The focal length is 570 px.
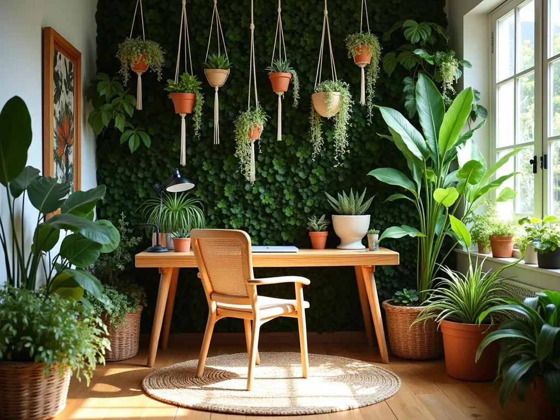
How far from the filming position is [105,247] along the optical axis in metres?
3.24

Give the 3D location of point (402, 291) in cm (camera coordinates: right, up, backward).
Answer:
(97, -64, -450)

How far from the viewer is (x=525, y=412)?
114 inches

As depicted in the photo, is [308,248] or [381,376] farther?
[308,248]

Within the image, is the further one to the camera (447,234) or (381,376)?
(447,234)

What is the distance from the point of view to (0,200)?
2.91m

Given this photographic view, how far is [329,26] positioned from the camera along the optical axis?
4.46 meters

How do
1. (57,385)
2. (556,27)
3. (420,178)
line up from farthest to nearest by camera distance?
1. (420,178)
2. (556,27)
3. (57,385)

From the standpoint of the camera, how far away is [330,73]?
4.47 metres

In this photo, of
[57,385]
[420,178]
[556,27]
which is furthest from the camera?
[420,178]

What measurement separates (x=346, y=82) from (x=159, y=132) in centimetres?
151

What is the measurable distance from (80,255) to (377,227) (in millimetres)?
2323

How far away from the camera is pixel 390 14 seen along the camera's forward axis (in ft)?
14.8

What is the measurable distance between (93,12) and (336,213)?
242cm

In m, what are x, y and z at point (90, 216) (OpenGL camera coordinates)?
(-1.08, -0.04, -3.24)

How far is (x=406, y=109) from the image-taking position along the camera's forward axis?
432cm

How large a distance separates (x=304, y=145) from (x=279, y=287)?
1.13m

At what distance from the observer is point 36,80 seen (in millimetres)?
3326

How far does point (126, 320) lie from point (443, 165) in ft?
7.96

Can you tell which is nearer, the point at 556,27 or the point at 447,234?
the point at 556,27

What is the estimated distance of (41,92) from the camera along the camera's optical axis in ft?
11.1

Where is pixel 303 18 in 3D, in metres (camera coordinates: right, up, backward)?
(0.19, 1.49, -4.44)

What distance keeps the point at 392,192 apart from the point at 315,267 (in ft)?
2.77
